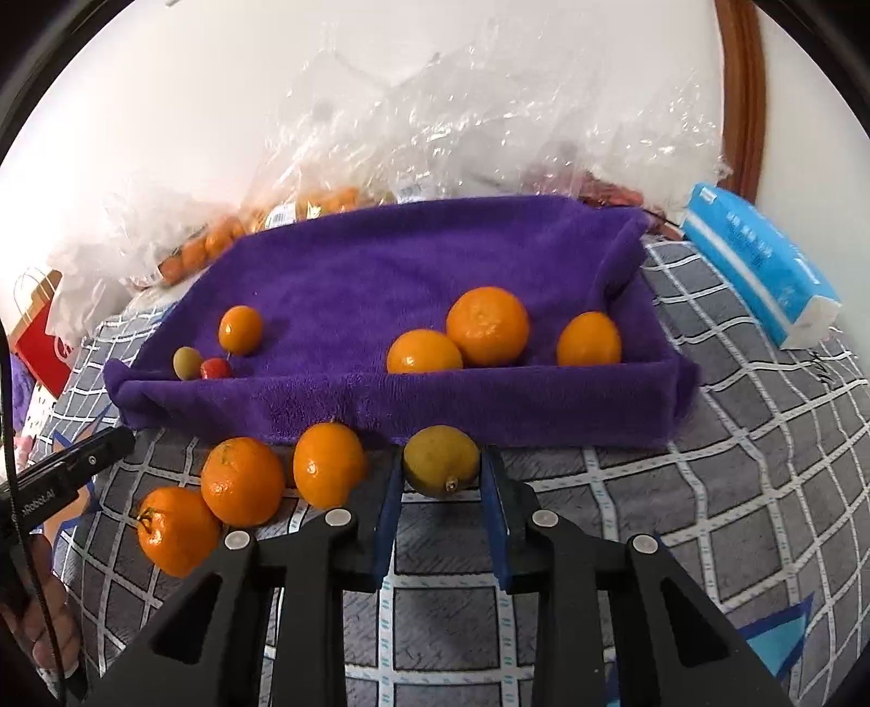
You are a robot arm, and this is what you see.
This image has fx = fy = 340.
Operator: With view-space z negative in front of the camera, would the yellow-green lemon or the small red fruit at (216, 368) have a z of greater magnitude? Answer the small red fruit at (216, 368) or the yellow-green lemon.
Robot: the small red fruit
Operator: Does a tool sliding straight from the yellow-green lemon to the small red fruit at (216, 368) move toward the image's right edge?
Robot: no
Operator: After swapping the positions of the small red fruit at (216, 368) and the yellow-green lemon in an editor, which side of the small red fruit at (216, 368) is the yellow-green lemon on, left or right?
Robot: left
Operator: Leaving out the nearer of the small red fruit at (216, 368) and the yellow-green lemon to the camera, is the yellow-green lemon the one left?
Robot: no
